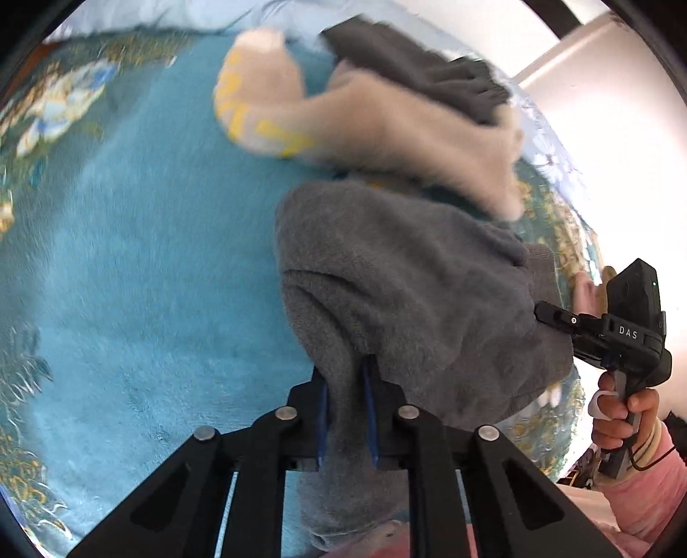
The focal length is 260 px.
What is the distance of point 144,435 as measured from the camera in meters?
0.128

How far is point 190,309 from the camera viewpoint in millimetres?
167

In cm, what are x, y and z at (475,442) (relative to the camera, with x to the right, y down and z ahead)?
(4.1, 4.5, 6.4)

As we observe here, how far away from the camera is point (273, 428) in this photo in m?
0.069

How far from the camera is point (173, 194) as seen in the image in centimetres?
17.6

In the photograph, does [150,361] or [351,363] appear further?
[150,361]

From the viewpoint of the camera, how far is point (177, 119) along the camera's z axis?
0.188m

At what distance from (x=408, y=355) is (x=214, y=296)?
13.8 cm

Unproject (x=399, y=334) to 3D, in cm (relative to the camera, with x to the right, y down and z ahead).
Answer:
(3.0, 2.0, 13.1)

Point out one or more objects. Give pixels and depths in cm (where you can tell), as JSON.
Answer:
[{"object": "folded grey knit garment", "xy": [399, 292]}, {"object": "blue patterned blanket", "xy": [142, 266], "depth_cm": 15.6}]

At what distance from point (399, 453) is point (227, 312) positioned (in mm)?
153

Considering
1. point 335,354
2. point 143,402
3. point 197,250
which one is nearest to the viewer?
point 335,354

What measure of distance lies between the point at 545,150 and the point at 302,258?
893 millimetres

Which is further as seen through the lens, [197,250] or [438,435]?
[197,250]

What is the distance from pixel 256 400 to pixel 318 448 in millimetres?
120

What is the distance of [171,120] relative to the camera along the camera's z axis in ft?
0.607

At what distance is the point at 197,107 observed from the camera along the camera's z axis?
0.653ft

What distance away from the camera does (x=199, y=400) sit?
0.504ft
